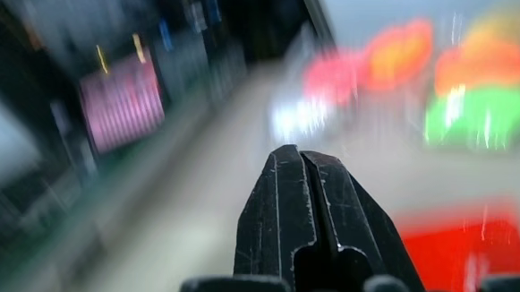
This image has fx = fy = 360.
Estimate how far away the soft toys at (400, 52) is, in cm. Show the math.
True size: about 10.1 cm
Endpoints: (362, 72), (432, 37)
Size in the image = sqrt((432 - 362)^2 + (72 - 37)^2) = 78 px
Depth = focal length * true size / size in the image = 360 * 10.1 / 78 = 46.6 cm
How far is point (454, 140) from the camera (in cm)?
33.7
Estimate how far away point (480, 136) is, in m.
0.33
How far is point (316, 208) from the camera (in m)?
0.07
